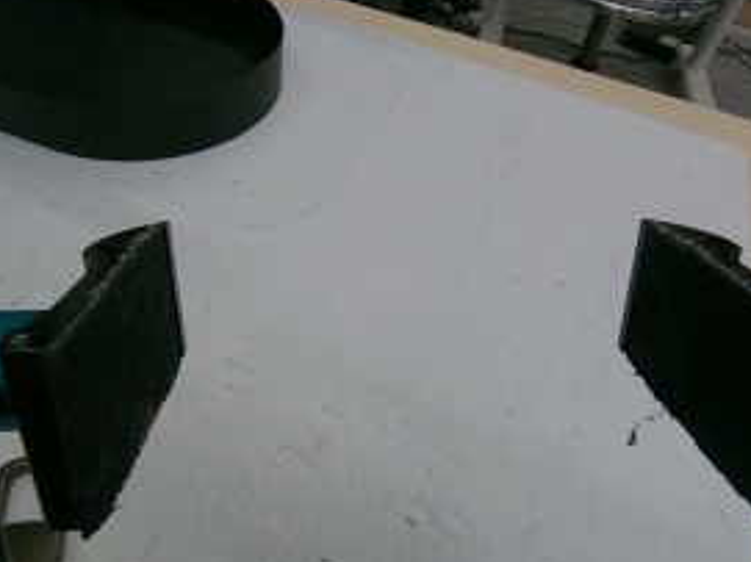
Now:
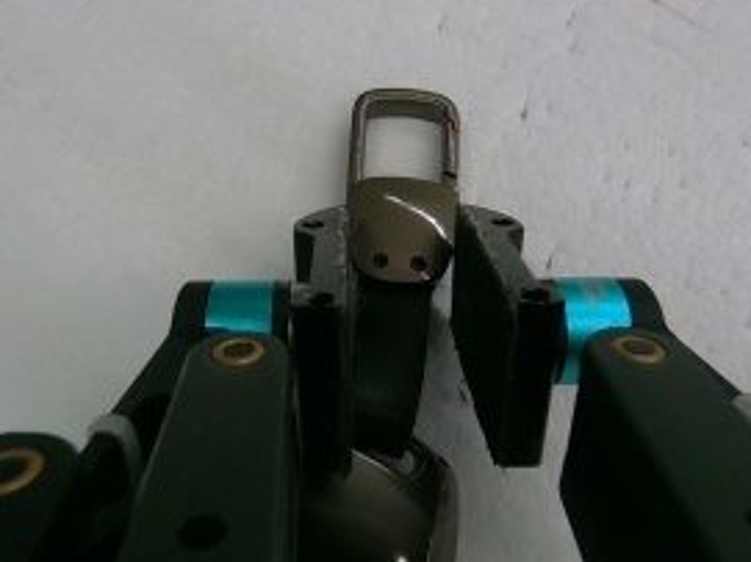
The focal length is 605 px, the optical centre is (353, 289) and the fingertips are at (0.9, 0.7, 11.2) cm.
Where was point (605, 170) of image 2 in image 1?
[188, 483]
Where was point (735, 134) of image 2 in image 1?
[274, 444]
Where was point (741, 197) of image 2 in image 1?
[274, 487]
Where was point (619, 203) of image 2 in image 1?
[195, 504]
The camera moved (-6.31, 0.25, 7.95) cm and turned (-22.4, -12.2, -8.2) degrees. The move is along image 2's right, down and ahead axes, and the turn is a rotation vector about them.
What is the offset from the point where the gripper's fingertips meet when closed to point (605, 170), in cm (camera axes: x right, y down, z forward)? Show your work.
Match in image 1: (188, 483)
Lens distortion: small
Corrected for the turn = (188, 483) rotated by (22.4, 12.2, 8.2) degrees = (318, 223)
Parallax in x = 318 - 605 = -287 px
Pixels from centre = 318 - 353 = -35 px
Depth = (focal length × move right - pixels from centre × move ahead) / parallax = (605 × (-6.31) - (-35) × 7.95) / (-287) = (-3817.55 - (-278.25)) / (-287) = -3539.3 / (-287) = 12.3 cm
Right of the camera = (x - centre x) × depth / focal length = (605 - 353) × 12.3 / 605 = 5.1 cm
Down from the camera = (y - centre y) × depth / focal length = (170 - 289) × 12.3 / 605 = -2.4 cm
From the fingertips = (right, down, depth) - fingertips = (5.1, -2.4, 12.3) - (0.9, 0.7, 11.2) = (4.2, -3.1, 1.1) cm
If I closed now, would that point be between the fingertips? no
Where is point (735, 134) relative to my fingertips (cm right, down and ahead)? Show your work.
Match in image 1: (274, 444)
Lens distortion: small
Corrected for the turn = (274, 444) rotated by (22.4, 12.2, 8.2) degrees = (401, 200)
Parallax in x = 401 - 735 = -334 px
Pixels from centre = 401 - 353 = 48 px
Depth = (focal length × move right - pixels from centre × move ahead) / parallax = (605 × (-6.31) - 48 × 7.95) / (-334) = (-3817.55 - 381.6) / (-334) = -4199.15 / (-334) = 12.6 cm
Right of the camera = (x - centre x) × depth / focal length = (735 - 353) × 12.6 / 605 = 8.0 cm
Down from the camera = (y - centre y) × depth / focal length = (134 - 289) × 12.6 / 605 = -3.2 cm
From the fingertips = (right, down, depth) - fingertips = (8.0, -3.2, 12.6) - (0.9, 0.7, 11.2) = (7.1, -3.9, 1.4) cm
If I closed now, would that point be between the fingertips? no
